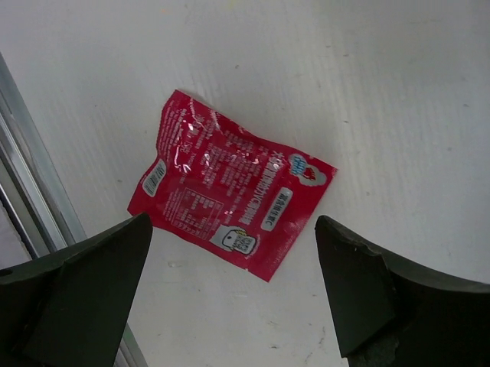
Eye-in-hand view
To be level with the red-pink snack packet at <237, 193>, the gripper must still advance 3.1 centimetres.
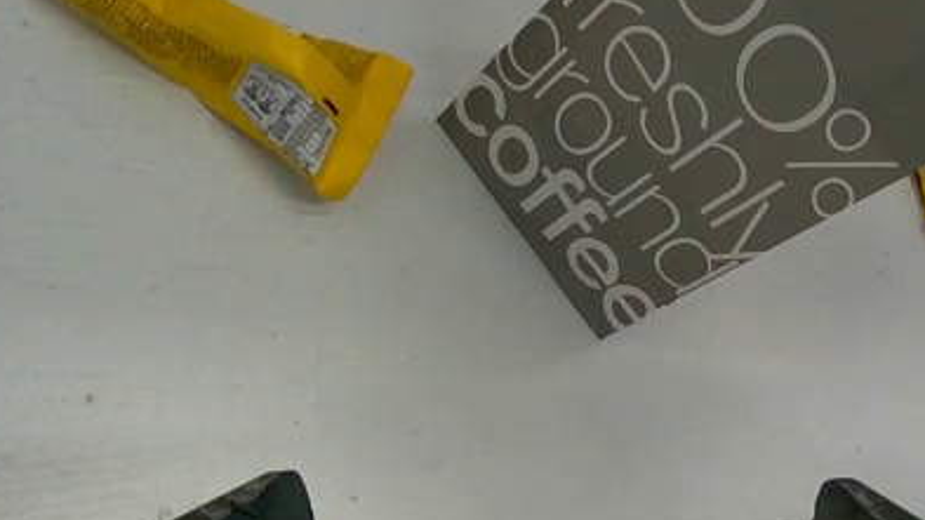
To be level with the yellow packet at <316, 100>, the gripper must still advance 21.9 centimetres.
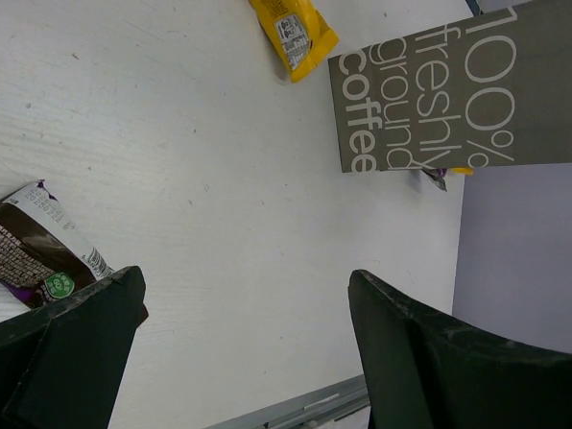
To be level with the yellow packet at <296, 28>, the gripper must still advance 25.9 centimetres.
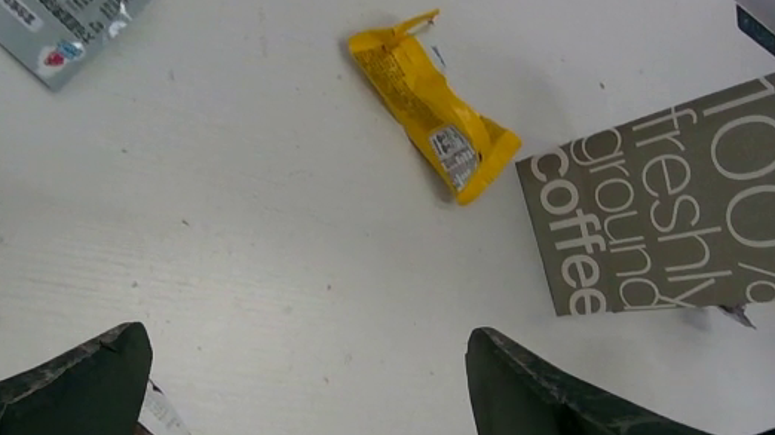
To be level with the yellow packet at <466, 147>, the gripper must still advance 22.4 centimetres.
